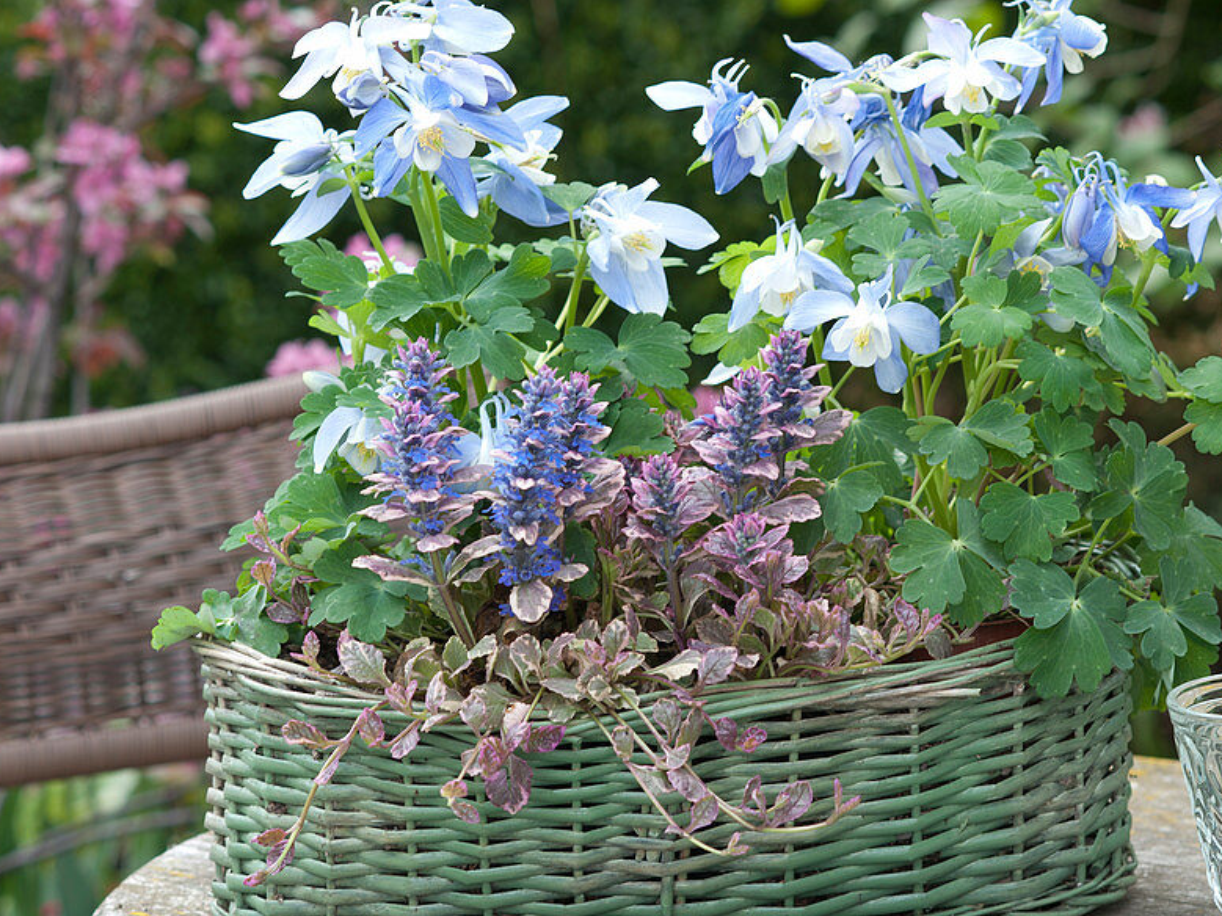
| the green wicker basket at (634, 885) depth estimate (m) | 1.025 |
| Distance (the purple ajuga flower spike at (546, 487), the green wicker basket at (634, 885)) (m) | 0.161 |
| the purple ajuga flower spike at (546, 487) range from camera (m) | 0.985 |
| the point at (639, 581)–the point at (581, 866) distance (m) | 0.117 |
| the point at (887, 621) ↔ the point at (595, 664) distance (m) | 0.126 |
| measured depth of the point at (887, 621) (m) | 1.053 |
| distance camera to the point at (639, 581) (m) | 1.061 |
